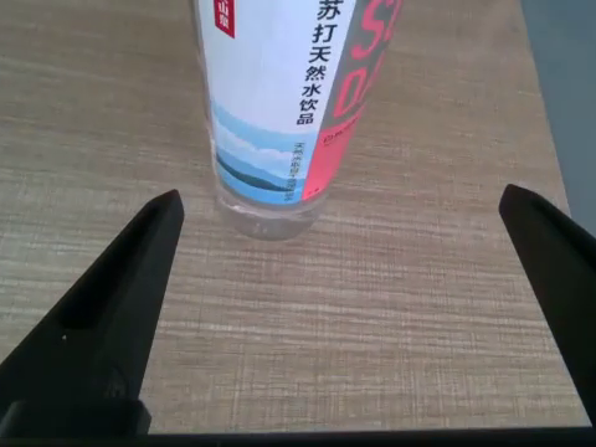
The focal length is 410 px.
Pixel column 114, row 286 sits 83 mm from the camera.
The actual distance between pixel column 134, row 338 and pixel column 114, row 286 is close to 12 mm.
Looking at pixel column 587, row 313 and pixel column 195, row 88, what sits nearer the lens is pixel column 587, row 313.
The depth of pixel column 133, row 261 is 89 mm.
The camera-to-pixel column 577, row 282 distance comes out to 85 mm.
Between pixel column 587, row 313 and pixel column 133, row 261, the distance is 98 mm.
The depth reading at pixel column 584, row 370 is 83 mm.
